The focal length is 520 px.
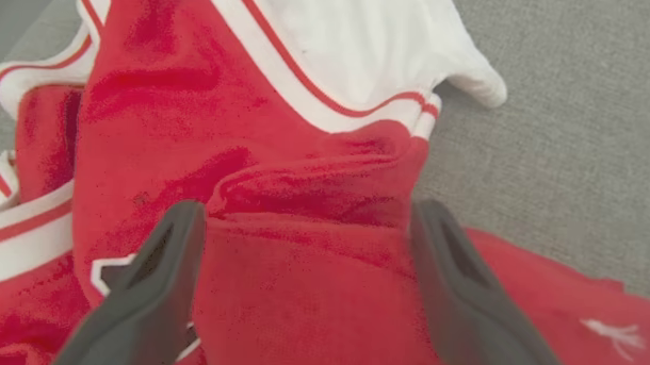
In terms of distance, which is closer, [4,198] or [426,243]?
[426,243]

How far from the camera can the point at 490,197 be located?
0.186 metres

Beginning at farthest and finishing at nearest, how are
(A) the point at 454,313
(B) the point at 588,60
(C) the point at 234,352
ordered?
(B) the point at 588,60
(C) the point at 234,352
(A) the point at 454,313

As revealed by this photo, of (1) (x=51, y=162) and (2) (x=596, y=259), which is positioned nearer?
(1) (x=51, y=162)

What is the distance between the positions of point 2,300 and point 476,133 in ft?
0.535

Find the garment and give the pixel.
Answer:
(306,346)

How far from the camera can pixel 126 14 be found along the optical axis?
16.7 centimetres

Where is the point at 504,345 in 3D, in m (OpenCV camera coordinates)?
(0.025, 0.022, 0.071)

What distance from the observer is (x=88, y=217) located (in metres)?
0.139

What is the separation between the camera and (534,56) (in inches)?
8.36

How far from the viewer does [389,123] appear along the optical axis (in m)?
0.156

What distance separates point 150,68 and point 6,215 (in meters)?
0.058

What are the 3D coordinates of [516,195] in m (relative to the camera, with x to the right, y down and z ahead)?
(0.068, 0.005, 0.188)

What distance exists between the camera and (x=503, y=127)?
7.79 inches

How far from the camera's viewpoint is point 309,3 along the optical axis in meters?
0.177

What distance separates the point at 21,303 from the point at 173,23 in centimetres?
9.6

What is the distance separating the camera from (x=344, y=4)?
0.578ft
